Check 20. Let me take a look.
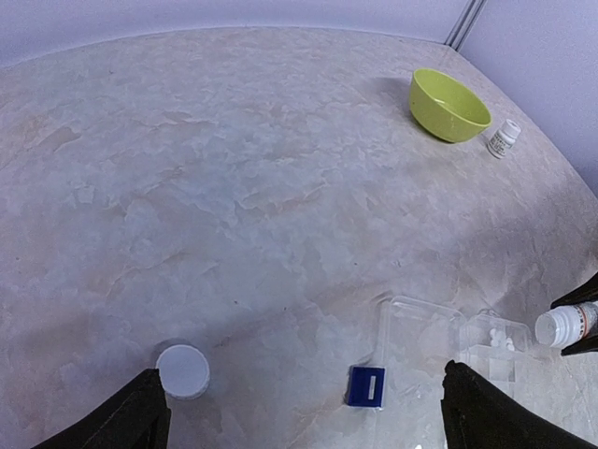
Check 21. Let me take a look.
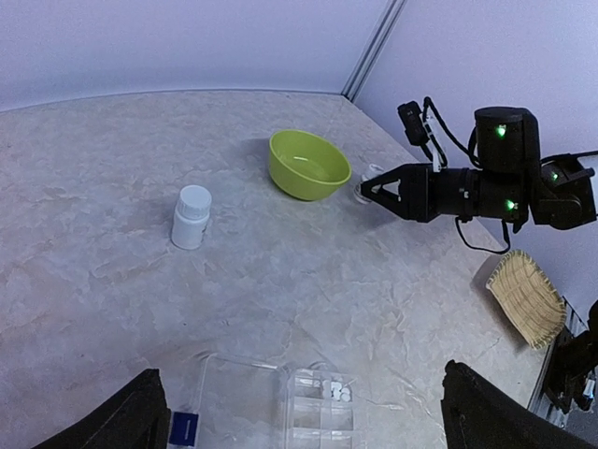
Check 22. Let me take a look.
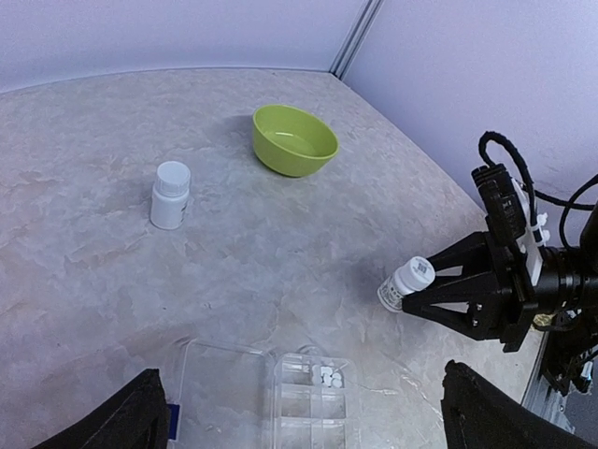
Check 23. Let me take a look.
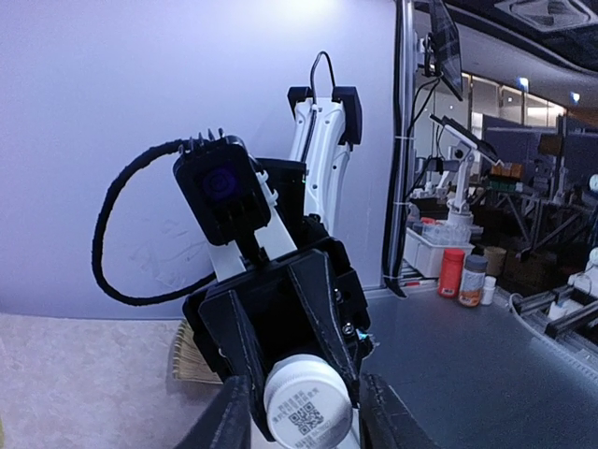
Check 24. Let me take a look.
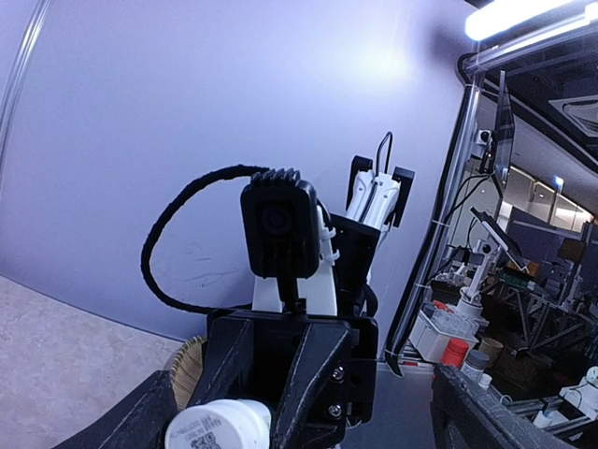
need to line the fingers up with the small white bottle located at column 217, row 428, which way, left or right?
Left
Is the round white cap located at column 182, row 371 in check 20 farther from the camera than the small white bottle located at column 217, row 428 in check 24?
Yes
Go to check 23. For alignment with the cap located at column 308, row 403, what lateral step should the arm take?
0.1 centimetres to the right
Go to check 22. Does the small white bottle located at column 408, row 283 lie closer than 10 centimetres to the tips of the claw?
No
